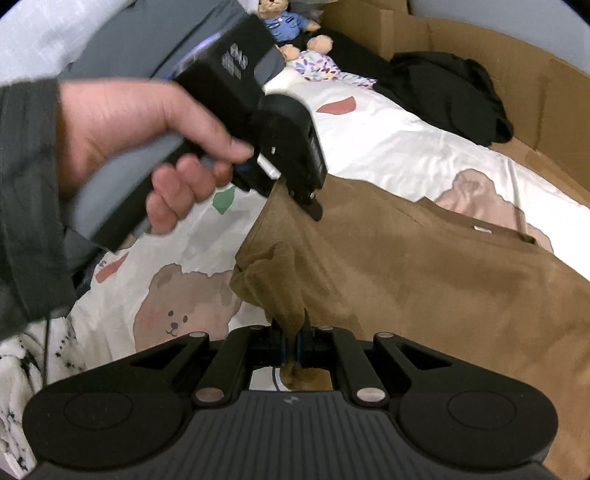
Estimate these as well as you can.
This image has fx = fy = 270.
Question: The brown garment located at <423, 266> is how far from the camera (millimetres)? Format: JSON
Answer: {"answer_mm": 324}

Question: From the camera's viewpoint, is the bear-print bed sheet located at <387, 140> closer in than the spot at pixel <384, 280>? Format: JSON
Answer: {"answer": false}

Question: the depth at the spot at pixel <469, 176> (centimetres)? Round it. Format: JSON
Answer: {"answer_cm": 37}

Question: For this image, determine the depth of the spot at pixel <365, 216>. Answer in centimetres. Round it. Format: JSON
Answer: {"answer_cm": 36}

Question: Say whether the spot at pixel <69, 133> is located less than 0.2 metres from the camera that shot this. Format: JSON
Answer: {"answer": true}

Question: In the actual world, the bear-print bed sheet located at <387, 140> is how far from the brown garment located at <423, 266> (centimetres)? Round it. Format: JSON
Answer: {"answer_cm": 27}

